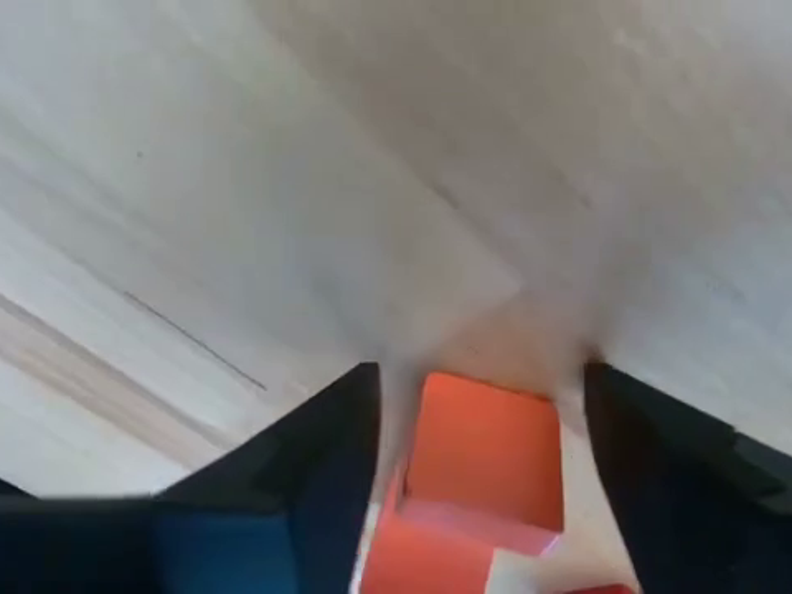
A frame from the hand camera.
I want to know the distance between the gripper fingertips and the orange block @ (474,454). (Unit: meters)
The gap is 0.017 meters.

